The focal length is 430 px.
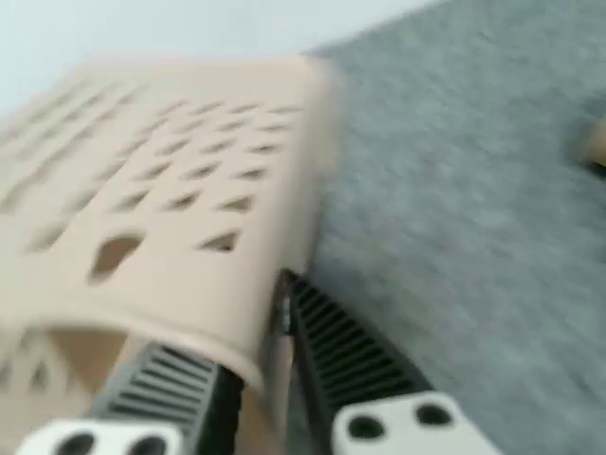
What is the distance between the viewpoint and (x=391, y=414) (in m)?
0.074

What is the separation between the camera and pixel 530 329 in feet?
0.565

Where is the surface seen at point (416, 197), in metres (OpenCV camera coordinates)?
(0.061, -0.018, 0.228)

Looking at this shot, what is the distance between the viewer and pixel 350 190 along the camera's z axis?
0.239 metres

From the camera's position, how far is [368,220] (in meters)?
0.223

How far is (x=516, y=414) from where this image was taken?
0.499 ft

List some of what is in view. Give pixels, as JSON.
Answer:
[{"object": "basket", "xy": [189, 179]}]

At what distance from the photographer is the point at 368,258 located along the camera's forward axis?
8.16 inches

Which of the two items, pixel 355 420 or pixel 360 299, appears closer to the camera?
pixel 355 420

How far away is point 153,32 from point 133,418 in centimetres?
27.2

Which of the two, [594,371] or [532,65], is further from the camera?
[532,65]

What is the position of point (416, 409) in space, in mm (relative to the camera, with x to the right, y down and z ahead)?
(20, 32, 76)

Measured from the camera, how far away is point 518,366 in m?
0.164

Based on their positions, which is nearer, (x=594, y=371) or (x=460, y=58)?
(x=594, y=371)

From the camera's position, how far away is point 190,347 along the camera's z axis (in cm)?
9.3

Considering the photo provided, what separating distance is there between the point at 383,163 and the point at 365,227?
0.166 feet

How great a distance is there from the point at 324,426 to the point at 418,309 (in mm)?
118

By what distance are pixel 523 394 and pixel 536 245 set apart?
0.231 ft
